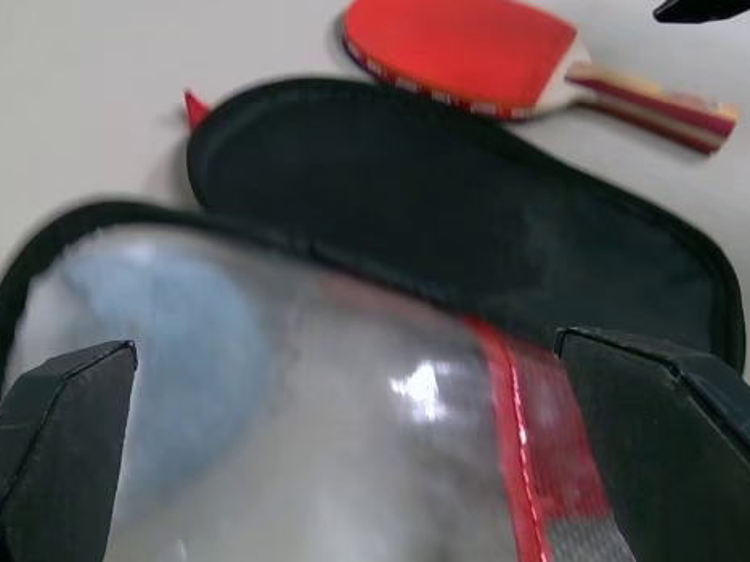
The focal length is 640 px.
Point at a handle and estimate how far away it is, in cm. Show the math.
Pixel: (692, 121)
Edge pixels: (592, 90), (730, 132)
Span in the image = √((730 - 592)² + (132 - 90)²) = 144 px
True span ≈ 7.9 cm
Distance = focal length · true span / span in the image = 640 · 7.9 / 144 = 35.1 cm
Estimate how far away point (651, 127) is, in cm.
37.5
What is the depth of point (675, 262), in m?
0.30
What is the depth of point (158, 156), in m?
0.31
